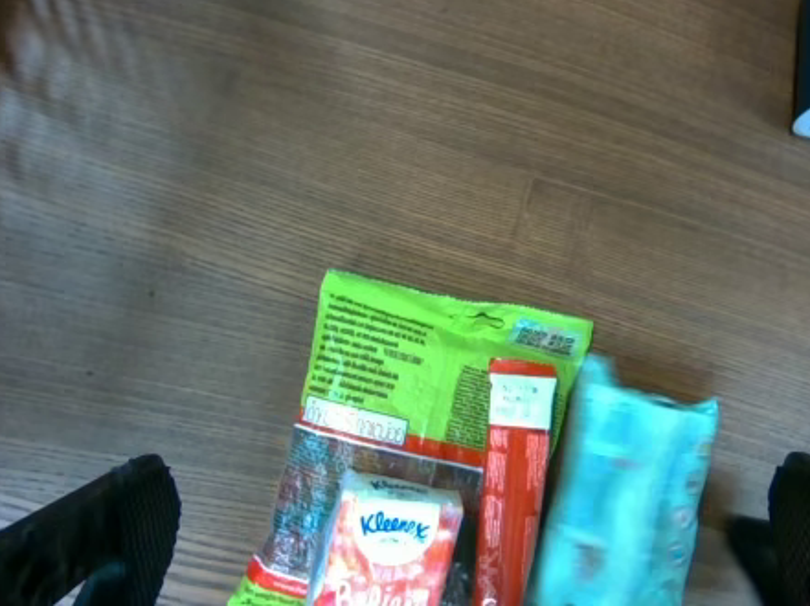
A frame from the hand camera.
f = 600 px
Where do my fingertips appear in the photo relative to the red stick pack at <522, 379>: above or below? In the photo, the fingertips are below the red stick pack at <522, 379>.
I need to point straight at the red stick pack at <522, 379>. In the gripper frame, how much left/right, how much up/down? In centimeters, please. It's 2.2cm right and 10.0cm down in the gripper's frame.
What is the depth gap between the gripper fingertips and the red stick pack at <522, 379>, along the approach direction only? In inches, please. 6.6in from the fingertips.
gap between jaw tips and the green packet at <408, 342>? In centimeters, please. Around 19.5cm to the green packet at <408, 342>.
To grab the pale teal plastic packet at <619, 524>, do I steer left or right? Right, no doubt.
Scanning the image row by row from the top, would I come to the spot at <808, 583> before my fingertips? No.
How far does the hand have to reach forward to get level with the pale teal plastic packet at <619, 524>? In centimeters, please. Still 13.3cm.
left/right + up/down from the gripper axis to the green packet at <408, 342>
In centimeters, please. The in-plane displacement from the gripper axis to the green packet at <408, 342> amounts to 3.3cm left and 8.3cm down.
